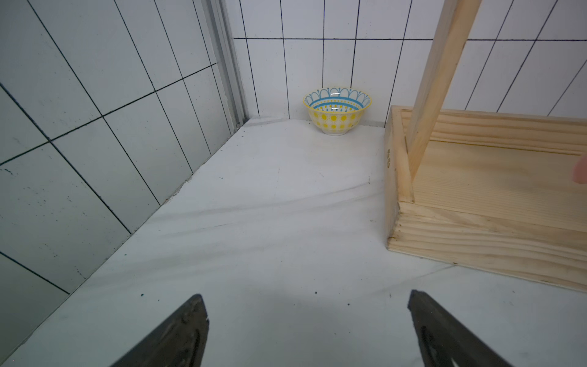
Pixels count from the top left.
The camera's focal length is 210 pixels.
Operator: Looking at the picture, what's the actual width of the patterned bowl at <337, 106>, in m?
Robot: 0.088
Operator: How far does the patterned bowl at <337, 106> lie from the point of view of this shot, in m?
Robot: 0.392
